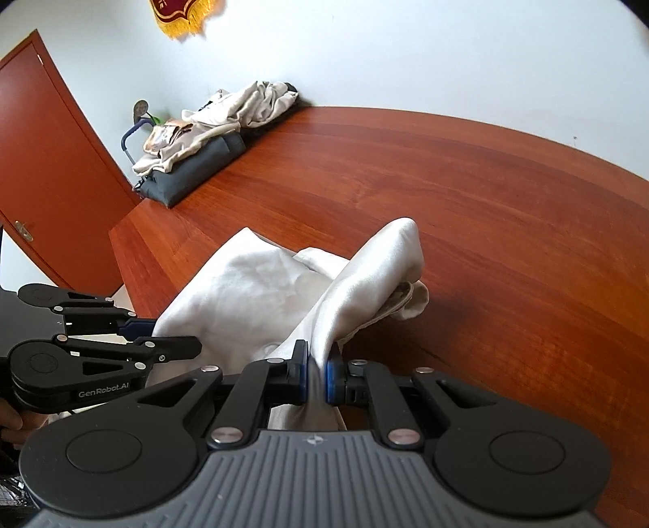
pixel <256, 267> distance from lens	21.0 cm
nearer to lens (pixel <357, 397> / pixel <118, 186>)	pixel <357, 397>
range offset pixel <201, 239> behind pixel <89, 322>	35.0 cm
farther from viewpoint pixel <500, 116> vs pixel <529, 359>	pixel <500, 116>
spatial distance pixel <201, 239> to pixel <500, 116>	62.7 cm
